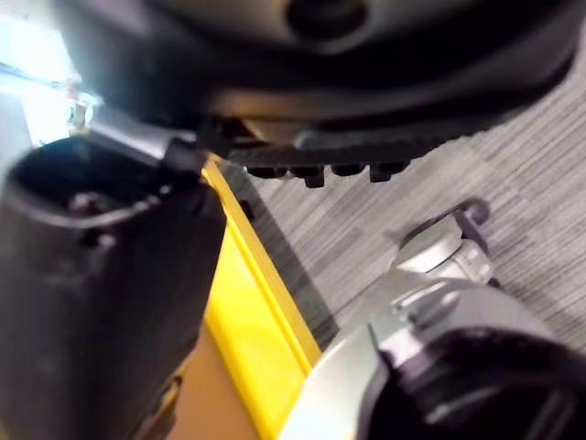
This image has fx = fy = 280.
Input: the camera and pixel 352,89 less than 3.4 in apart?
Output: Yep
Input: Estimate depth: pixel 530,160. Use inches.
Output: 21.4 in
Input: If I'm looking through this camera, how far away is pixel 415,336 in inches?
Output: 4.7 in
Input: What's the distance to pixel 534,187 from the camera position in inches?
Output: 21.2 in
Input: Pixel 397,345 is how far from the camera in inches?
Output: 4.7 in
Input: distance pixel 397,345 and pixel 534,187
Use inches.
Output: 23.6 in
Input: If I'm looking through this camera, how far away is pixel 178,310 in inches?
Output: 2.4 in
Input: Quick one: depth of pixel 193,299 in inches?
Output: 2.6 in
